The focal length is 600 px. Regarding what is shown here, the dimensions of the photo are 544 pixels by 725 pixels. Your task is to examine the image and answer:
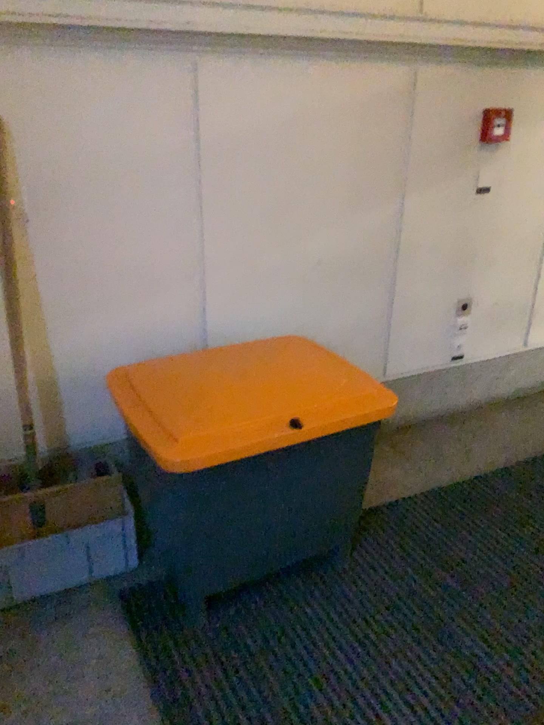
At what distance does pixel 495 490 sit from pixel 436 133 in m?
1.53

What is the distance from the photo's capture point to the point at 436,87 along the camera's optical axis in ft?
7.99

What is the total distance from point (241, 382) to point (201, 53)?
1081mm

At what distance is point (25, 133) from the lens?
1.83 meters

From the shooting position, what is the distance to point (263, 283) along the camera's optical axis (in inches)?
94.6

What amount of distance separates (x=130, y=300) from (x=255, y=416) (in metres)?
0.75

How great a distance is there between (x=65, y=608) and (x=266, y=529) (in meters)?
0.72

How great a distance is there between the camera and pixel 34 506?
6.59 ft

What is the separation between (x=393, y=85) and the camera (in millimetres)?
2342

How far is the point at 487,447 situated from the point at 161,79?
2.14 metres

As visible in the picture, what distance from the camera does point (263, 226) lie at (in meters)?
2.31

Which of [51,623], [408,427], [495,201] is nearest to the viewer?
[51,623]

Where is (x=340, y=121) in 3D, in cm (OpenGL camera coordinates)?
(26, 89, -230)

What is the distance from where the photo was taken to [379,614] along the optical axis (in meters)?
1.96

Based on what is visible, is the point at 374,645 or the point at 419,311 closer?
the point at 374,645

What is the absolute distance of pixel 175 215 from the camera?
213 centimetres

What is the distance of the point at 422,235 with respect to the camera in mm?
2680

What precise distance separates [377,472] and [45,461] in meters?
1.39

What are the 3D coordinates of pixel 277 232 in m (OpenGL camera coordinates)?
(0.03, 0.48, -2.35)

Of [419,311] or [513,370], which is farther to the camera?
[513,370]

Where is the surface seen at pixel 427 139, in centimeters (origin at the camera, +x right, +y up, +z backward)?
(65, 90, -251)

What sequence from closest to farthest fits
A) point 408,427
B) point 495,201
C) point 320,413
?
point 320,413 → point 495,201 → point 408,427

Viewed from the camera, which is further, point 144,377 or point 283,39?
point 283,39
